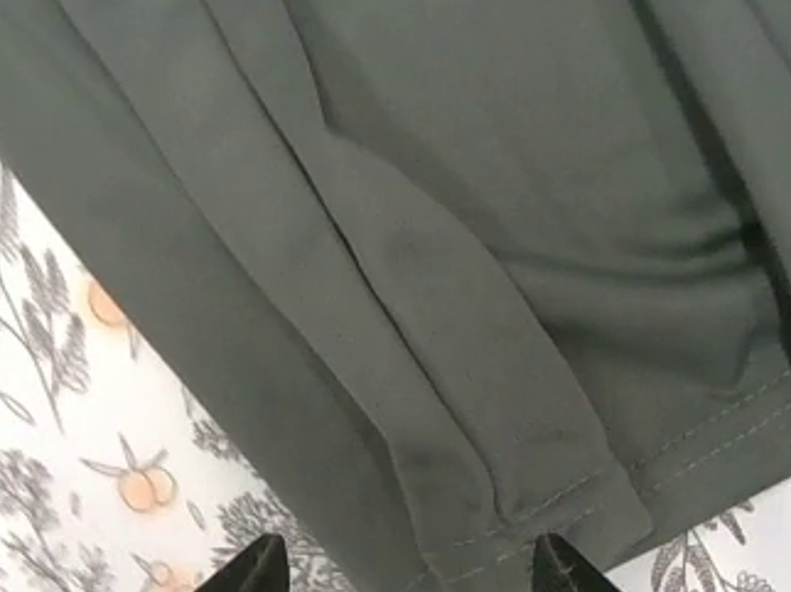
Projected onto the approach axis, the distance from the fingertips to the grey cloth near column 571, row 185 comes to 9.1 centimeters.
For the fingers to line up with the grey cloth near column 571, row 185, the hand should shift 3.4 centimeters to the right.
